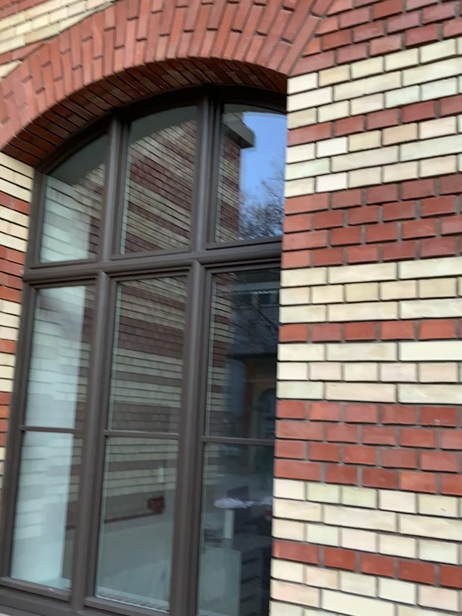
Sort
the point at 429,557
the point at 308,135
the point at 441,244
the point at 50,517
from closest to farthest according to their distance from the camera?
1. the point at 429,557
2. the point at 441,244
3. the point at 308,135
4. the point at 50,517

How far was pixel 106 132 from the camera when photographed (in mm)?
3617

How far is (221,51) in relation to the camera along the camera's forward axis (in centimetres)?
284

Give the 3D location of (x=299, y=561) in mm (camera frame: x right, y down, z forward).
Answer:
(235, 877, 2282)

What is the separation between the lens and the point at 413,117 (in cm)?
235

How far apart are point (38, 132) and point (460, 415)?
261cm

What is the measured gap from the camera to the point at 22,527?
12.1ft

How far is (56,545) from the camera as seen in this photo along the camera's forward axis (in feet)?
12.4

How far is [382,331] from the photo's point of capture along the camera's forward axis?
228 centimetres

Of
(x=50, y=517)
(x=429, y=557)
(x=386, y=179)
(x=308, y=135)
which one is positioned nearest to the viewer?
(x=429, y=557)

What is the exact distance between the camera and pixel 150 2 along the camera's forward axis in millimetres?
3099

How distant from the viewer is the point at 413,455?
7.09 ft

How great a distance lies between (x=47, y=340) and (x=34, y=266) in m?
0.49

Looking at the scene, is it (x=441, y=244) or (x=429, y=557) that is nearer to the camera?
(x=429, y=557)

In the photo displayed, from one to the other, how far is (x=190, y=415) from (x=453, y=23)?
184cm

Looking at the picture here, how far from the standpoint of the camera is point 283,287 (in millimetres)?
2507

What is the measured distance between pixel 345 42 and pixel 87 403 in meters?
1.97

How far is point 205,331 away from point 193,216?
20.9 inches

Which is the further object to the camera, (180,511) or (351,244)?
(180,511)

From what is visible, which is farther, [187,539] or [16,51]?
[16,51]

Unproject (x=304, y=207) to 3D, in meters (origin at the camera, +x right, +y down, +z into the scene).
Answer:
(0.28, -0.38, 2.51)

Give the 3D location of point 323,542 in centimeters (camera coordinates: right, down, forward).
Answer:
(32, 80, 225)

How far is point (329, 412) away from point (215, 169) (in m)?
1.34
